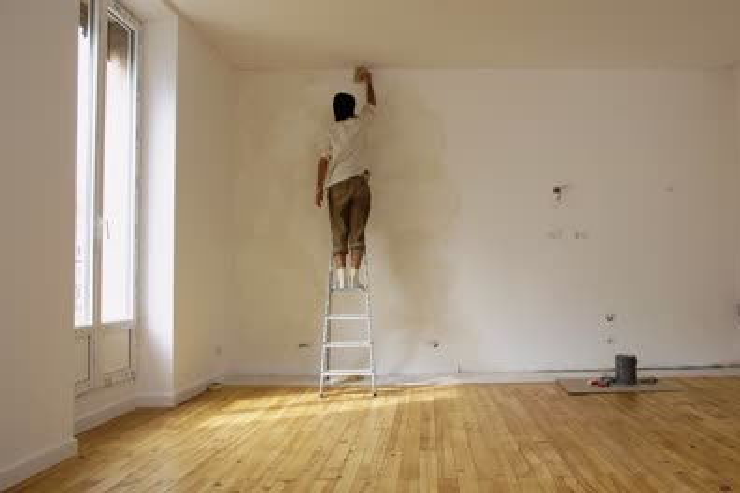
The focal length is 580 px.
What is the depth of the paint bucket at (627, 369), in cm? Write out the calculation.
Edges: (626, 354), (626, 385)
Actual size ≈ 22.9 cm
Size in the image = 385 − 354 = 31 px
Distance from the camera = focal length × actual size ÷ size in the image = 580 × 22.9 ÷ 31 = 428.5 cm
